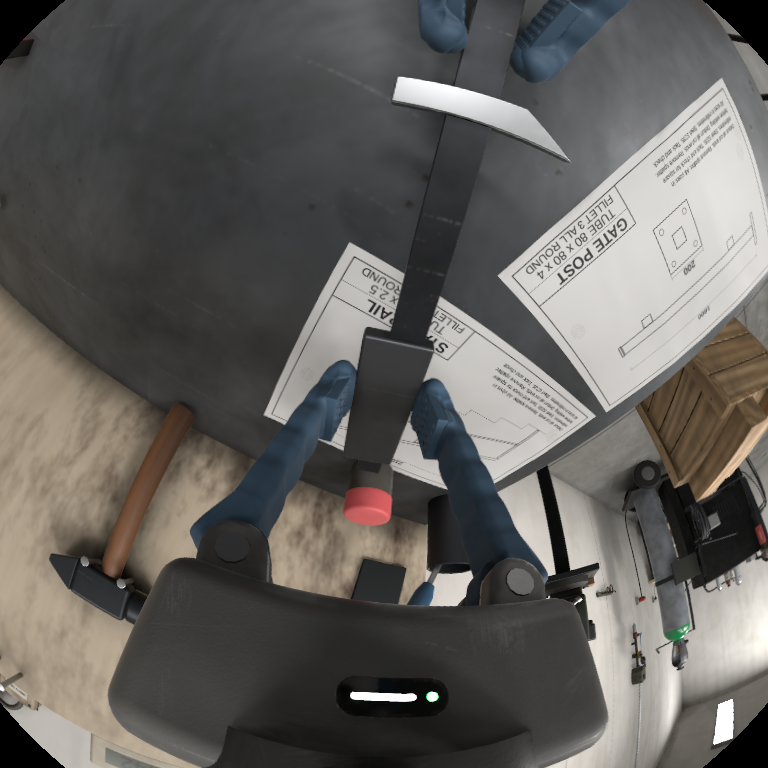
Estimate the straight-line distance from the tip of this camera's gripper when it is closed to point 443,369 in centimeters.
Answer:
8.8

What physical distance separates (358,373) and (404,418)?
1.70 inches

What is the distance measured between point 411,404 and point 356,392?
33mm

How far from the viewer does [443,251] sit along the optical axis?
117 mm

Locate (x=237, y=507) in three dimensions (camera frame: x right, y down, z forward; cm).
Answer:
(-4.1, 3.5, 7.3)

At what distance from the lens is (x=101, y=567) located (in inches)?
6.29

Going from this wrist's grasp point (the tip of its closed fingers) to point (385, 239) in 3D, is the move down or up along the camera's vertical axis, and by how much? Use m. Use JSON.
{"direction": "up", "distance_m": 0.100}

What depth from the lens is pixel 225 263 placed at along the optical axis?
19.5cm

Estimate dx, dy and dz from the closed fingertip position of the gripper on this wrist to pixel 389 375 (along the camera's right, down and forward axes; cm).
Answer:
(0.3, -1.1, -1.5)

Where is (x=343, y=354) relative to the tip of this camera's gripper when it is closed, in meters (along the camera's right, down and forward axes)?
(-0.034, -0.031, 0.069)

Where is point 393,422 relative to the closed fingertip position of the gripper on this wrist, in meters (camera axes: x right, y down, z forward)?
(0.006, 0.018, 0.011)

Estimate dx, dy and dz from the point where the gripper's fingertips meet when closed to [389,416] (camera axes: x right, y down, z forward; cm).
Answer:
(0.3, 1.3, 0.7)

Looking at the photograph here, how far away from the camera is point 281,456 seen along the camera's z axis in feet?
0.322

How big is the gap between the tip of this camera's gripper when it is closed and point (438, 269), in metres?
0.081

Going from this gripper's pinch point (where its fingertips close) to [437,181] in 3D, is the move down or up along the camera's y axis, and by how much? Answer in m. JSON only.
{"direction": "up", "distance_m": 0.085}

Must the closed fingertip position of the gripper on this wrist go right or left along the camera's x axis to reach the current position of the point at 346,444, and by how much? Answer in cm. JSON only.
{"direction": "left", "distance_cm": 2.7}

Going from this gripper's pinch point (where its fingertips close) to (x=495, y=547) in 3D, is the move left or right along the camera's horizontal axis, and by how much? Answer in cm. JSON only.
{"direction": "right", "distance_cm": 3.5}

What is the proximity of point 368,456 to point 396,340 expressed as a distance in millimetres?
102

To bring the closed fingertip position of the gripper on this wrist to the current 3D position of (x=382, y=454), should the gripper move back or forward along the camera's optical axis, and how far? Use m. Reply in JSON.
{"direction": "forward", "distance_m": 0.035}

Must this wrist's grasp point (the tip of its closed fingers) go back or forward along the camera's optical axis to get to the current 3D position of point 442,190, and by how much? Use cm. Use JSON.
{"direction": "back", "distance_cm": 7.7}
